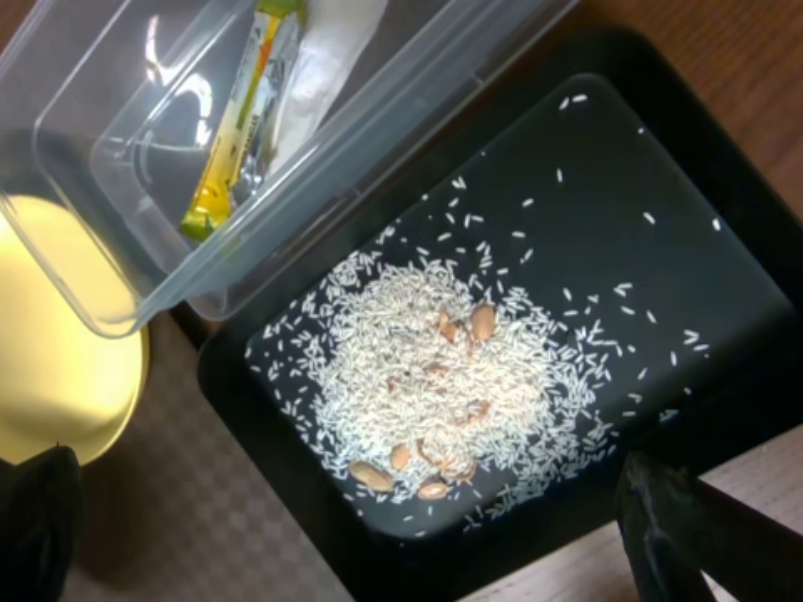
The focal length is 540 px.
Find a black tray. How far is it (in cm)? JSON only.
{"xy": [795, 328], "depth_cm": 24.7}
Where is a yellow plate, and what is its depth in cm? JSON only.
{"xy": [37, 382], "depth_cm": 38.1}
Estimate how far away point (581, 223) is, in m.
0.268
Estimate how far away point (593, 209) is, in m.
0.265
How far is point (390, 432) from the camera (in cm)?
31.0
